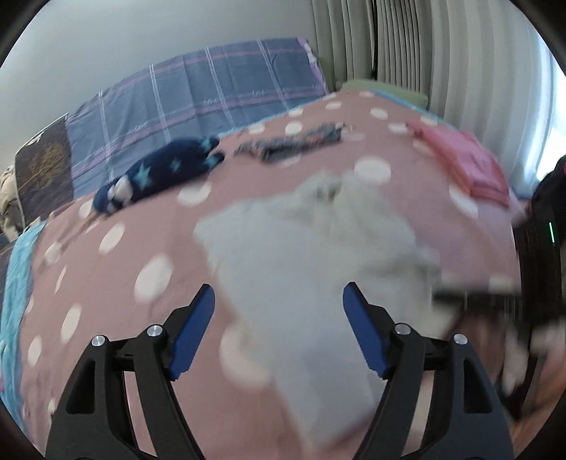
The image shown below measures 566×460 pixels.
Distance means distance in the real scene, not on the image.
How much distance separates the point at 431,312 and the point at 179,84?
120.6 cm

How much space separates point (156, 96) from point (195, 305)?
1114 millimetres

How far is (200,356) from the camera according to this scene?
0.589 ft

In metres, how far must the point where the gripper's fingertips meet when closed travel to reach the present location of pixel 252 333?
0.098

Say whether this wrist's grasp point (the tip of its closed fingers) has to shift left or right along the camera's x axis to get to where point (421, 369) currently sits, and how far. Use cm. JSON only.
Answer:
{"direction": "right", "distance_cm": 4.6}

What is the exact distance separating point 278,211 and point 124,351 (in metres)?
0.279

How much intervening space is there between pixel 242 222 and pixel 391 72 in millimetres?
1261

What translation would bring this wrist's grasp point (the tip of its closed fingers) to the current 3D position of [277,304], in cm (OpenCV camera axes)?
(-0.3, 4.2, 8.7)

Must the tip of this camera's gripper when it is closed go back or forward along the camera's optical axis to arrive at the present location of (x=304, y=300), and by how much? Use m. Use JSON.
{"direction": "forward", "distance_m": 0.087}

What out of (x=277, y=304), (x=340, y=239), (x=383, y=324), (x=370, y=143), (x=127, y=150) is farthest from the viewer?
(x=127, y=150)

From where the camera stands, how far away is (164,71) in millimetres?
759

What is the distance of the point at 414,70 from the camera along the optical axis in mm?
755

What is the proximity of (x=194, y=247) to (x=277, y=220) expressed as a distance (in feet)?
0.409

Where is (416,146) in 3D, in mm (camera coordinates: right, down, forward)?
(319, -197, 412)

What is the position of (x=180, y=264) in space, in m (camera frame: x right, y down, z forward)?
(-0.135, 0.046, 0.270)

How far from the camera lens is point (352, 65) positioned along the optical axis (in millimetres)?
1084

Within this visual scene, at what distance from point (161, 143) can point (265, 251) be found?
0.857 metres

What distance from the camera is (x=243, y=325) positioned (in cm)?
20.4

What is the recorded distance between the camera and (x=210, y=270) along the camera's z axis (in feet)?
0.849

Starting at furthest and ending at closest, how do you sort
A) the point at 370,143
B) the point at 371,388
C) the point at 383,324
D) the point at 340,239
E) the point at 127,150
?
the point at 127,150 → the point at 370,143 → the point at 340,239 → the point at 371,388 → the point at 383,324

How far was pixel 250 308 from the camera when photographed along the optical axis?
0.216 metres

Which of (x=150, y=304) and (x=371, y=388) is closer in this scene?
(x=371, y=388)

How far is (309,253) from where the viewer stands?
0.856 ft

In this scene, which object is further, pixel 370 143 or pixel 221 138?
pixel 221 138

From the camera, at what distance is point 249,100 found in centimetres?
94.2

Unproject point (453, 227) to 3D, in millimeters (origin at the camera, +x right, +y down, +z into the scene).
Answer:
(263, -4, 255)

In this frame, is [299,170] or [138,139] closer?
[299,170]
